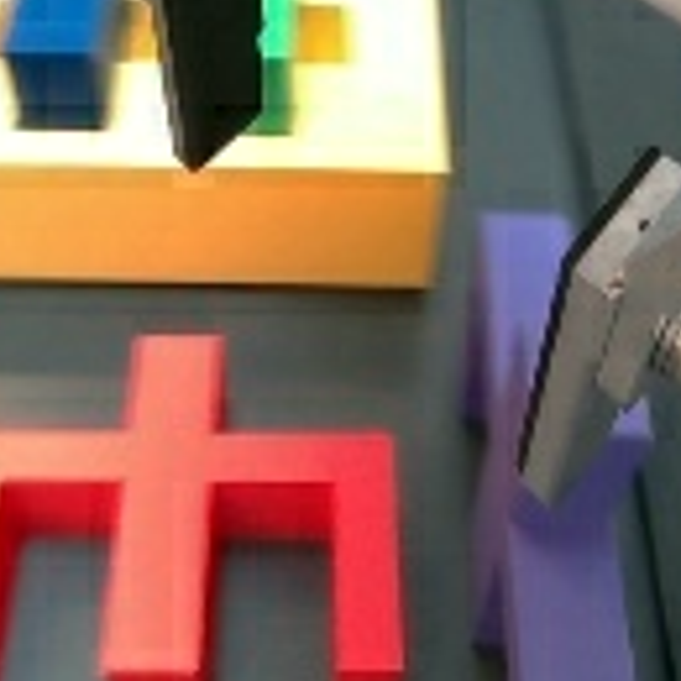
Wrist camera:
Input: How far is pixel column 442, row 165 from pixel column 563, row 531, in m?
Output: 0.130 meters.
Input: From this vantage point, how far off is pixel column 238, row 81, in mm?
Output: 183 millimeters.
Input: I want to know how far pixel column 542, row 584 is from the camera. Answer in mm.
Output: 222 millimeters.
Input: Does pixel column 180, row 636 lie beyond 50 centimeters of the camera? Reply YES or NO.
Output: NO.
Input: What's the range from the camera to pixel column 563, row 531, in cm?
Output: 22.9 centimeters.
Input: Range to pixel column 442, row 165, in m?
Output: 0.319 meters.
